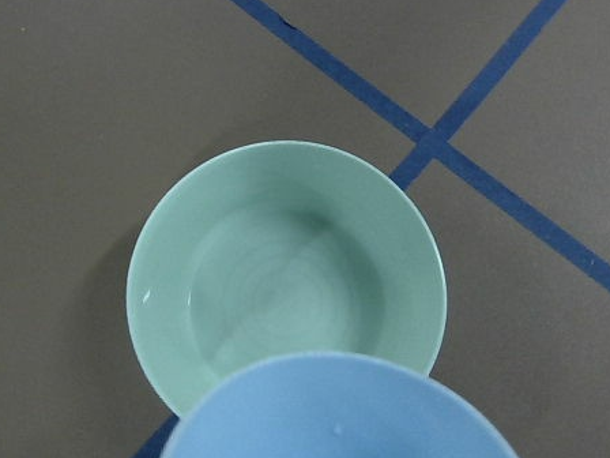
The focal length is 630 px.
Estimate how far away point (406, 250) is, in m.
0.248
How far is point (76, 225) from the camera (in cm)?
29.0
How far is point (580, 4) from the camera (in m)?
0.307
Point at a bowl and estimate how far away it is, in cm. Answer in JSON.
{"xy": [285, 248], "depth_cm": 27.7}
